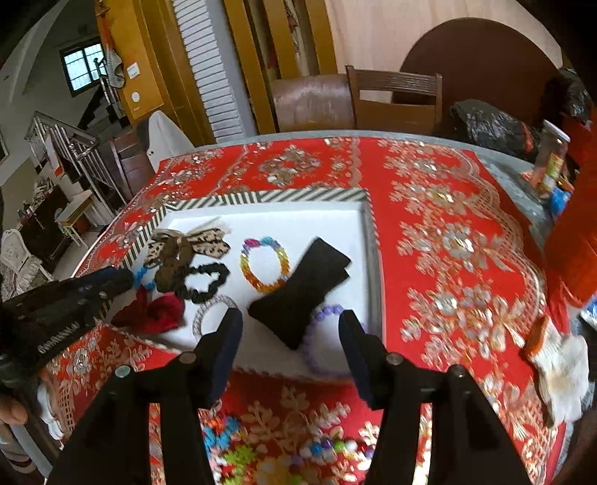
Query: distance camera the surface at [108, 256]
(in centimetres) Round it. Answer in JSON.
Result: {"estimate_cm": 36}
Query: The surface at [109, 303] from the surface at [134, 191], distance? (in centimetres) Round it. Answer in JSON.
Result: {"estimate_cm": 107}
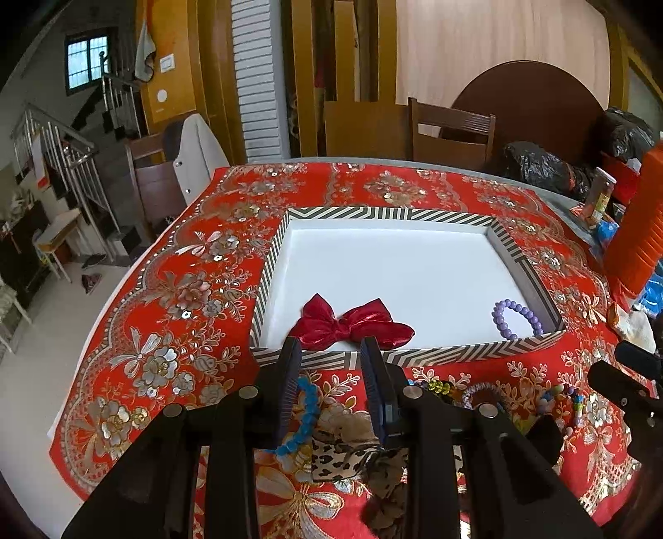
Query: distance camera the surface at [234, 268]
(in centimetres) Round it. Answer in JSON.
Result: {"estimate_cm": 32}
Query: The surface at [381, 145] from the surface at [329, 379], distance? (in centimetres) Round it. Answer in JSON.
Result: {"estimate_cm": 100}
